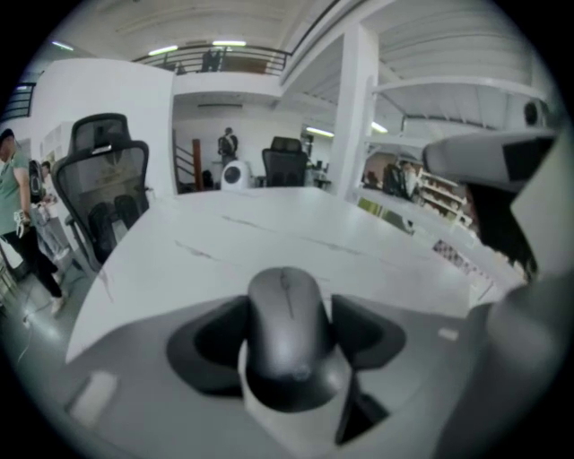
Give me the range from the camera to pixel (351,205).
A) 0.810 metres
B) 0.478 metres
B
camera to pixel (181,134) distance pls
A) 2.615 metres
B) 18.056 metres
C) 4.980 metres
D) 9.482 metres
A
how far behind pixel (344,142), depth-wise, is pixel (283,140)?
A) 0.351 metres
B) 0.233 metres
A
What's the z-distance of pixel (284,248) from the camera?
A) 0.153 metres
B) 0.225 metres
B
Pixel (369,231) and pixel (241,184): which of them is farther from the lens?
A) pixel (369,231)
B) pixel (241,184)
B
how far is pixel (351,205) from pixel (181,134) in real life
A) 2.418 metres
B) 1.293 metres
C) 4.522 metres
C
